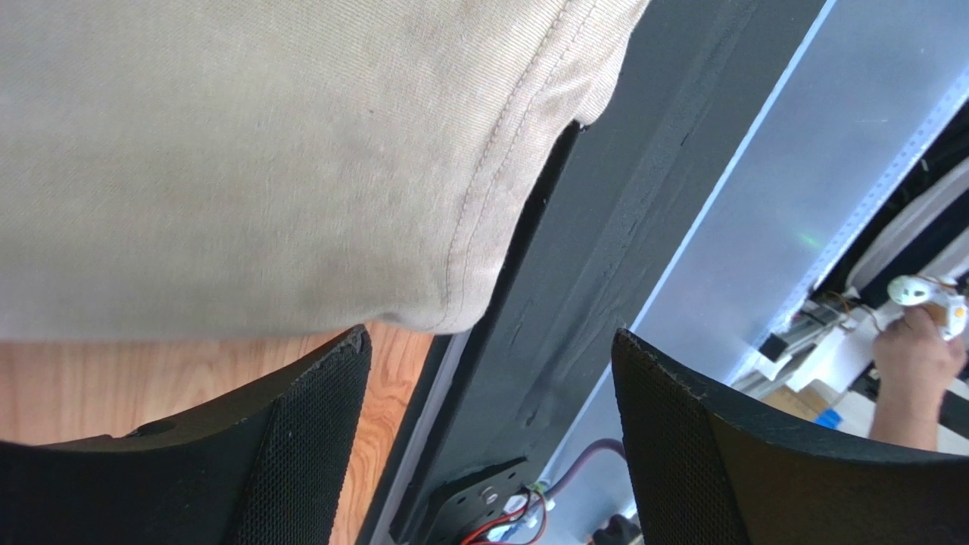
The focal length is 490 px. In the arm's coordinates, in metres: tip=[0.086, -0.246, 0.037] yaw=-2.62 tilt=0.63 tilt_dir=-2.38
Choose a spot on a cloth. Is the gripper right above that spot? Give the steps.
Cloth: at (274, 156)
Spot straight below the gripper: (437, 283)
Gap right in the image ~ -0.038 m
Gap up in the image ~ 0.060 m
Image right, in the arm's axes = (cos(yaw), sin(yaw)) = (cos(-2.62), sin(-2.62)) = (-0.867, -0.498)
Image up, in the arm's axes = (-sin(yaw), cos(yaw)) = (0.498, -0.867)
Move = gap right * image right + gap up * image up = -0.038 * (-0.867, -0.498) + 0.060 * (0.498, -0.867) = (0.063, -0.033) m
New position = tip + move = (0.086, -0.246) + (0.063, -0.033) = (0.149, -0.279) m
Length of the move = sqrt(0.063**2 + (-0.033)**2) = 0.071 m
Lined up (within 0.02 m)? 0.071 >= 0.02, so no
